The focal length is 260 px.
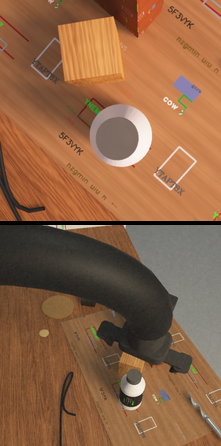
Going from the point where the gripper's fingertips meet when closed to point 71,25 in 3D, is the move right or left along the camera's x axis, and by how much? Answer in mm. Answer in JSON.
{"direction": "left", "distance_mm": 40}

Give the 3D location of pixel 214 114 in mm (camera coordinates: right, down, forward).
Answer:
(111, 4, 273)

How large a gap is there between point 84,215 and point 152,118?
0.431 ft

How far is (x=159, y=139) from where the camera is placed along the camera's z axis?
27.9 cm

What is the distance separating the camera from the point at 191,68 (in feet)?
0.909

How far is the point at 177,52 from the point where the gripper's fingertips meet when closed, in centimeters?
22.0

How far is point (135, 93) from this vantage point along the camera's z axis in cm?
28.3

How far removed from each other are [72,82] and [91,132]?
0.064m

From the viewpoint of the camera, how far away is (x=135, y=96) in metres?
0.283

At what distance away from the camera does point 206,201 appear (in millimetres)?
272

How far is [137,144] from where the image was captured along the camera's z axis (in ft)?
0.587

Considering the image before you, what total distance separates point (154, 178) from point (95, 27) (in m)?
0.166

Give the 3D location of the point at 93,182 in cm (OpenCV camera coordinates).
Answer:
(-1.9, 7.9, 28.7)

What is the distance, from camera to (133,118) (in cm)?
19.8

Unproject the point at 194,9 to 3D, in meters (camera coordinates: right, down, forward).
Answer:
(0.091, -0.109, 0.278)

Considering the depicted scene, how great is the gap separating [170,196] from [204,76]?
0.133 metres

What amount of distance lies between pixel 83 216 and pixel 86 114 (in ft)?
0.373

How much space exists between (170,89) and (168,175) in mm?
93

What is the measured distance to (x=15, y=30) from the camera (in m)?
0.301

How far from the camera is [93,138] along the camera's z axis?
8.21 inches

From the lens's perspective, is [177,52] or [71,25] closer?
[71,25]
